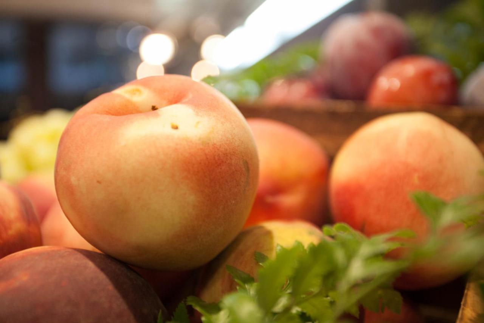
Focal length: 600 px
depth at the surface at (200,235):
0.245 m.
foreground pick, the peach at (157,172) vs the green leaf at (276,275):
The green leaf.
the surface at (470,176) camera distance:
0.289 m.
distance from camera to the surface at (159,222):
0.235 m.
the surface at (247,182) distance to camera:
0.254 m.
